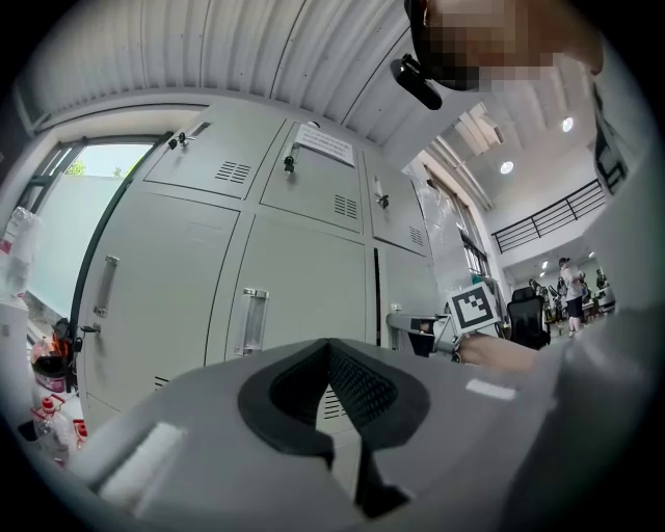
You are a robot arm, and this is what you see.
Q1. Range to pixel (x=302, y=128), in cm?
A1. Looks like 45.5 centimeters.

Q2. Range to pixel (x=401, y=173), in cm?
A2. Looks like 66.1 centimeters.

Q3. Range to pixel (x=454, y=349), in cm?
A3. Looks like 18.9 centimeters.

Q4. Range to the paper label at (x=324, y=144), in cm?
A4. Looks like 46.6 centimeters.

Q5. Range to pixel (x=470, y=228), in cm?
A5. Looks like 415.6 centimeters.

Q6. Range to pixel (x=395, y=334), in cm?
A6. Looks like 34.2 centimeters.

